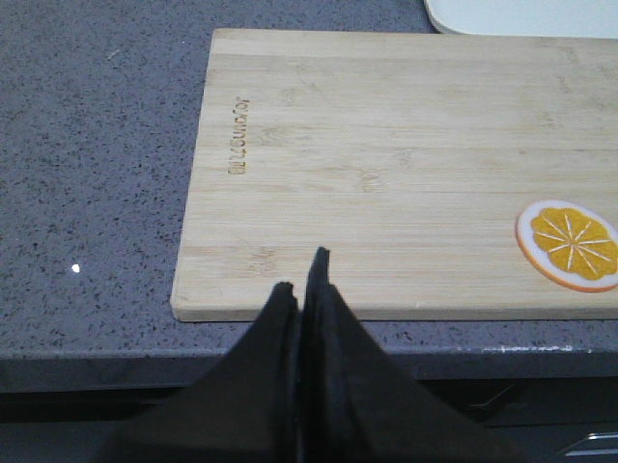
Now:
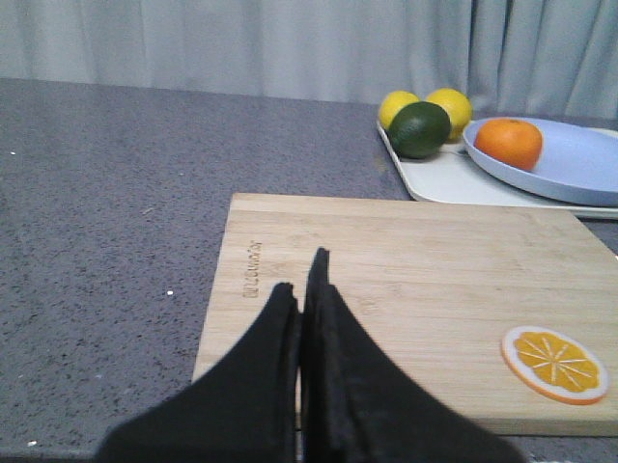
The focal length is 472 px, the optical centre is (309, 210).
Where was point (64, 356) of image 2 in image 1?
[35, 245]
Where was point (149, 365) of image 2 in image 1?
[129, 253]
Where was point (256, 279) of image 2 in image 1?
[243, 149]
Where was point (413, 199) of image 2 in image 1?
[434, 29]
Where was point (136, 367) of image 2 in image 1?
[116, 256]
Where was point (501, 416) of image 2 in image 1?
[508, 308]
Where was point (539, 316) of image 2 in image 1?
[565, 187]
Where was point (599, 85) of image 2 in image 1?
out of view
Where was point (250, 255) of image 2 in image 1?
[236, 117]
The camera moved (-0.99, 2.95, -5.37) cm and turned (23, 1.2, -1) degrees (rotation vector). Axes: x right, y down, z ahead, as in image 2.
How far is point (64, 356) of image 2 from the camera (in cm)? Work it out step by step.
In image 1: (35, 245)
Lens distortion: small
With the camera's turn undone = (35, 245) rotated by (-23, -1.2, 1) degrees = (-15, 449)
Disparity in y = 449 - 356 = 93 px
Pixels from centre = 449 - 210 = 239 px
Depth = (focal length * move down - pixels from centre * move ahead) / disparity = (472 * 2.95 - 239 * (-5.37)) / 93 = (1392.4 - (-1283.43)) / 93 = 2675.83 / 93 = 28.8 cm
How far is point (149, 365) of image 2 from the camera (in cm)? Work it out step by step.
In image 1: (129, 253)
Lens distortion: small
With the camera's turn undone = (129, 253) rotated by (-23, -1.2, 1) degrees = (91, 461)
Disparity in y = 461 - 365 = 96 px
Pixels from centre = 461 - 210 = 251 px
Depth = (focal length * move down - pixels from centre * move ahead) / disparity = (472 * 2.95 - 251 * (-5.37)) / 96 = (1392.4 - (-1347.87)) / 96 = 2740.27 / 96 = 28.5 cm
